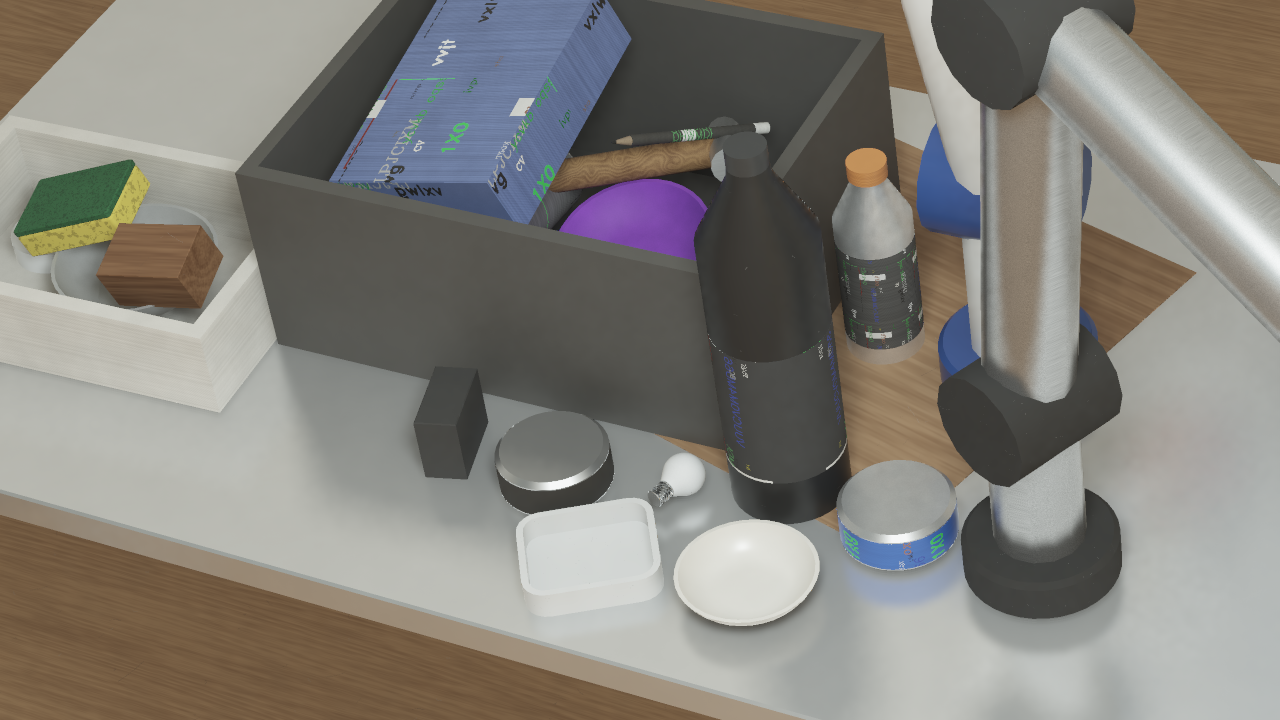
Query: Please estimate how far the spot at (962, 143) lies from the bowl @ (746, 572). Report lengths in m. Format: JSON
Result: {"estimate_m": 0.34}
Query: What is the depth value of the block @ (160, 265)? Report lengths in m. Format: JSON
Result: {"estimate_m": 2.86}
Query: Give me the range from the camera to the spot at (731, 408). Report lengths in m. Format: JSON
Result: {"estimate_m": 2.62}
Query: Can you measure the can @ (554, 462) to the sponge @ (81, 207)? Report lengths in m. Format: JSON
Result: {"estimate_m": 0.48}
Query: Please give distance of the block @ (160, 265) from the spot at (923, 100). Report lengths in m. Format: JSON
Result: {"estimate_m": 0.64}
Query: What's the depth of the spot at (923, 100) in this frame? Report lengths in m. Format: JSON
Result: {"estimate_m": 3.03}
